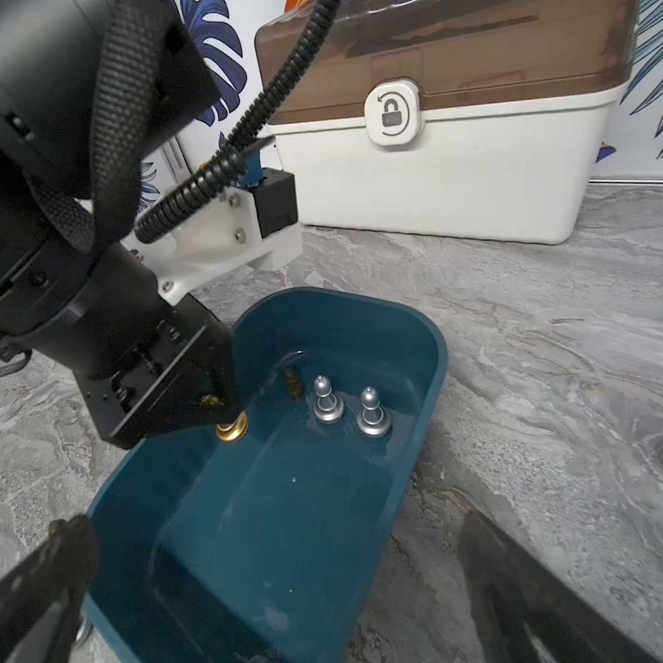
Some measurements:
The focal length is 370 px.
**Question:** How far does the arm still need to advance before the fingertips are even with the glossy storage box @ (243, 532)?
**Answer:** 10.5 cm from the fingertips.

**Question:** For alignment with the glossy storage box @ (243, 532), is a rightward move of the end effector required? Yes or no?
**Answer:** no

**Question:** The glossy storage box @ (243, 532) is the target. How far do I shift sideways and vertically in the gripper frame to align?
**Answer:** Shift 2.7 cm left and 14.4 cm down.

